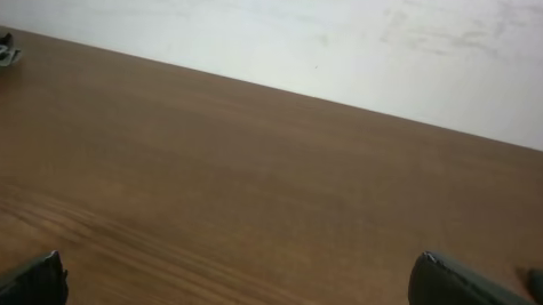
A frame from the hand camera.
<question>How far is the point at 50,287 from me, looking through this camera in centimetres?</question>
<answer>8.5</answer>
<question>How far is the point at 265,126 from me, looking through this camera in centimetres?</question>
<answer>52.6</answer>
<question>How far is the point at 444,119 from me, looking through this camera in centimetres?</question>
<answer>60.0</answer>
